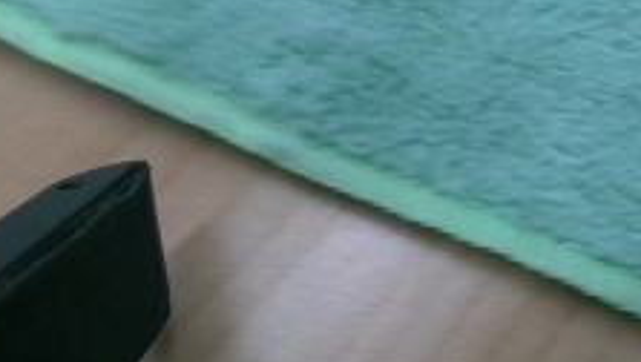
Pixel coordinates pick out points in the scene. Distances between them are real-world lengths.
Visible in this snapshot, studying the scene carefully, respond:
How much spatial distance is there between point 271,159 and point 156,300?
0.034 m

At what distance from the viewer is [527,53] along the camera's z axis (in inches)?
4.35

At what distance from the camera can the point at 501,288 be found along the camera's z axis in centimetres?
9.6

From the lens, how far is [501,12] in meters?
0.115

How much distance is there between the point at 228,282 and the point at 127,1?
6.1cm

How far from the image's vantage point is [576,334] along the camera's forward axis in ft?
0.299

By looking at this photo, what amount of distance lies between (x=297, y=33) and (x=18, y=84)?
0.172 ft

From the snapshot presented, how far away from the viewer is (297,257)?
0.341 ft

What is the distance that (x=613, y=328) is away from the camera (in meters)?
0.090

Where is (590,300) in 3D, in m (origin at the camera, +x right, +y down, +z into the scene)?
(0.042, 0.019, 0.092)

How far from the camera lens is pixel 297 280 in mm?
103

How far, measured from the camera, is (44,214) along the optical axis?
0.247ft

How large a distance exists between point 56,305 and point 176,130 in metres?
0.053

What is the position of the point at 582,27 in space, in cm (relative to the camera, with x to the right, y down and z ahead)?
(4.9, -2.9, 11.1)

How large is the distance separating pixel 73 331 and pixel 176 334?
3.2 cm

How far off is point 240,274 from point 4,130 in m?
0.053

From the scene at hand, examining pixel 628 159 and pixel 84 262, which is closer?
pixel 84 262

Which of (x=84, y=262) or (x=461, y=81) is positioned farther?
(x=461, y=81)

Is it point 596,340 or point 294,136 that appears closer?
point 596,340

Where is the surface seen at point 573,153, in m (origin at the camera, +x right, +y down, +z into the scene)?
(0.043, -0.005, 0.101)

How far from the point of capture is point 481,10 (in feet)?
0.379
